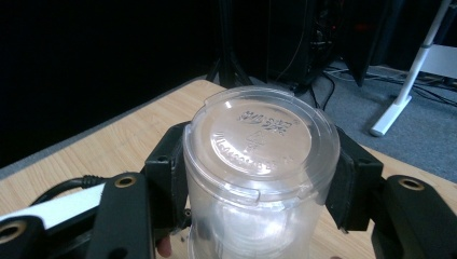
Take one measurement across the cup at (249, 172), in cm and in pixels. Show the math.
Real size ≈ 4.9 cm
Edge pixels: (187, 172), (333, 172)
Size in the image = 333 − 187 = 146 px
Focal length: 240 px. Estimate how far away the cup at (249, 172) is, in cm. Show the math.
Distance from the camera = focal length × real size ÷ size in the image = 240 × 4.9 ÷ 146 = 8.1 cm
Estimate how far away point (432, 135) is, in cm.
125.8
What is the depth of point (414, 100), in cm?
150.7
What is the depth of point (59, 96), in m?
0.87
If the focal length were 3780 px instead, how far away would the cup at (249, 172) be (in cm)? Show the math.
Distance from the camera = focal length × real size ÷ size in the image = 3780 × 4.9 ÷ 146 = 126.9 cm
